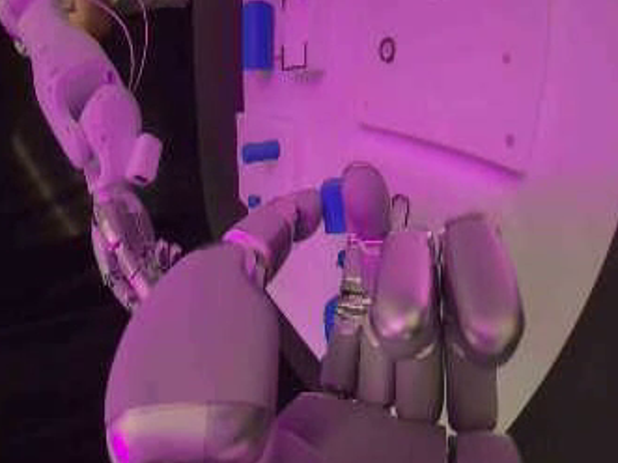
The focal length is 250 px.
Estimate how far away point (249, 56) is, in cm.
22.0
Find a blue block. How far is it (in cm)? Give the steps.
Position in the image: (256, 15)
Opposite edges: (258, 2), (258, 70)
Size in the image = 70 - 2 = 68 px
Actual size ≈ 5.6 cm
Distance from the camera = focal length × actual size / size in the image = 250 × 5.6 / 68 = 20.6 cm
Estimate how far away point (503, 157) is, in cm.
9.5
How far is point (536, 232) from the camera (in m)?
0.092
